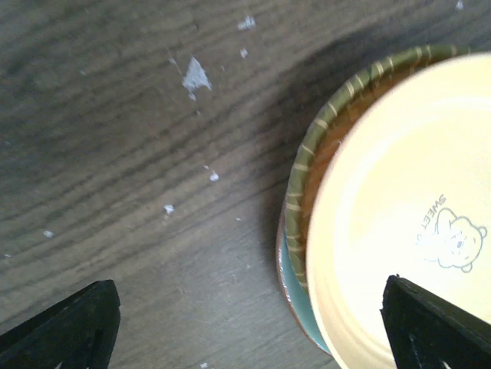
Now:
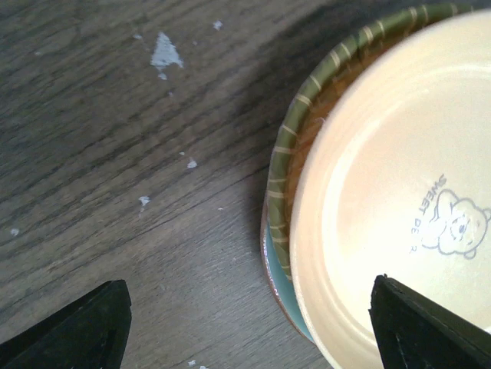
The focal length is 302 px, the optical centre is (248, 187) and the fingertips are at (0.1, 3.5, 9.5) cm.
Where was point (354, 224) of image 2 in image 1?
[362, 235]
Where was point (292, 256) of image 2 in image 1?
[308, 263]
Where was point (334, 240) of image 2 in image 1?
[345, 250]
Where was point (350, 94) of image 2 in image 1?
[364, 120]
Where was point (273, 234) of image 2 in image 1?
[289, 244]
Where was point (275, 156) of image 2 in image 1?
[293, 172]
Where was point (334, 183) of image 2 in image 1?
[346, 198]
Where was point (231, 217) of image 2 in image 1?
[247, 227]
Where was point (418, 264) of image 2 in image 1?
[421, 274]
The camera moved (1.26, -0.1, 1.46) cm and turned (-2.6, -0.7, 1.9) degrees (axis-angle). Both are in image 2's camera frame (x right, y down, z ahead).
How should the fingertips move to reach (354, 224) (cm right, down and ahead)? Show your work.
Same point in image 1: (362, 235)
Lens distortion: small
With the camera's turn undone = (362, 235) rotated by (2.6, 0.7, -1.9) degrees = (367, 217)
Parallax in x = 367 − 354 = 13 px
Pixels from centre = 367 − 248 = 119 px
Depth = (focal length × move right − pixels from centre × move ahead) ÷ parallax = (302 × 1.26 − 119 × 1.46) ÷ 13 = (380.52 − 173.74) ÷ 13 = 206.78 ÷ 13 = 15.9 cm
Right of the camera = (x − centre x) × depth ÷ focal length = (354 − 248) × 15.9 ÷ 302 = 5.6 cm
Down from the camera = (y − centre y) × depth ÷ focal length = (224 − 187) × 15.9 ÷ 302 = 1.9 cm
From the fingertips = (right, down, depth) − fingertips = (5.6, 1.9, 15.9) − (0.1, 3.5, 9.5) = (5.5, -1.6, 6.4) cm
Is that point where the fingertips would close? no
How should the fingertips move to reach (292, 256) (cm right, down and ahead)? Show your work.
Same point in image 1: (308, 263)
Lens distortion: small
With the camera's turn undone = (308, 263) rotated by (2.6, 0.7, -1.9) degrees = (313, 247)
Parallax in x = 313 − 292 = 21 px
Pixels from centre = 313 − 248 = 65 px
Depth = (focal length × move right − pixels from centre × move ahead) ÷ parallax = (302 × 1.26 − 65 × 1.46) ÷ 21 = (380.52 − 94.9) ÷ 21 = 285.62 ÷ 21 = 13.6 cm
Right of the camera = (x − centre x) × depth ÷ focal length = (292 − 248) × 13.6 ÷ 302 = 2.0 cm
Down from the camera = (y − centre y) × depth ÷ focal length = (256 − 187) × 13.6 ÷ 302 = 3.1 cm
From the fingertips = (right, down, depth) − fingertips = (2.0, 3.1, 13.6) − (0.1, 3.5, 9.5) = (1.9, -0.4, 4.1) cm
Is that point where the fingertips would close? no
